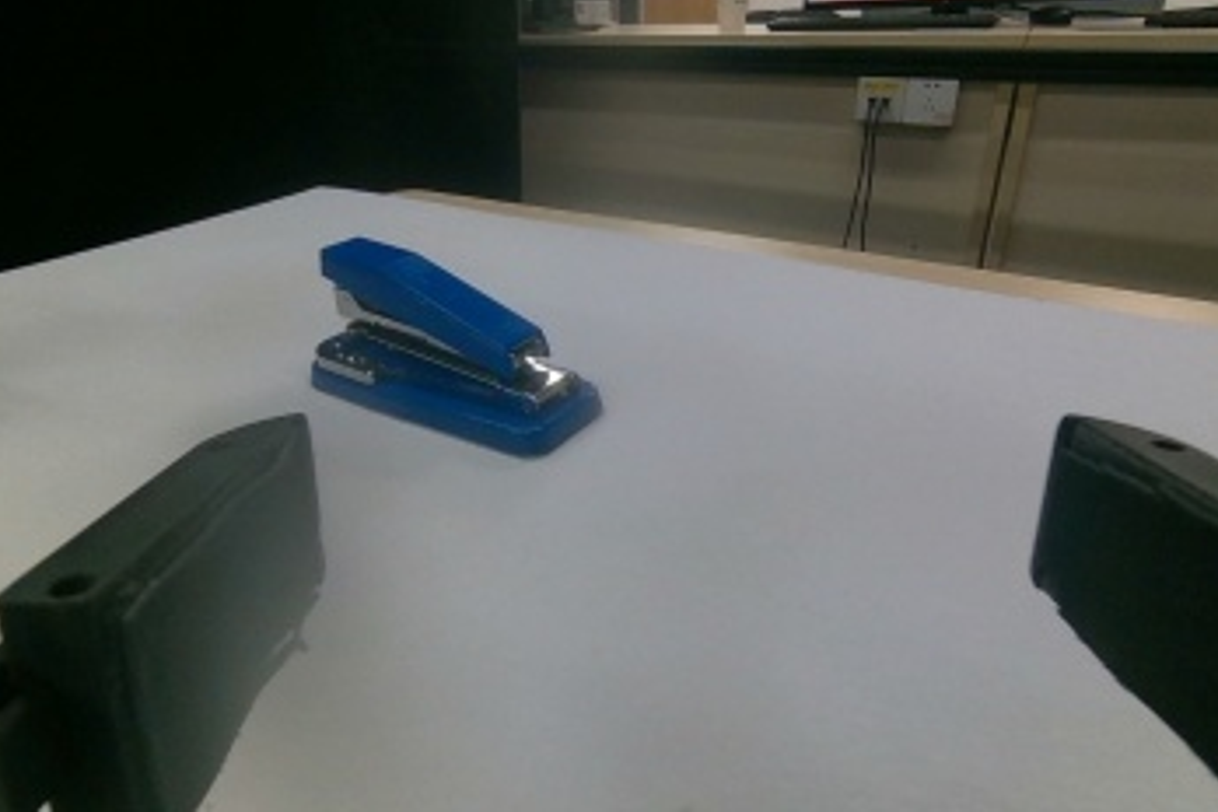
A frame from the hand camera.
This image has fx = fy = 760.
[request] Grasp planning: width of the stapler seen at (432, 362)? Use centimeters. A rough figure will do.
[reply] 6 centimeters
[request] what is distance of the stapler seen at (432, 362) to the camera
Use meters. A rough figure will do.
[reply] 0.31 meters
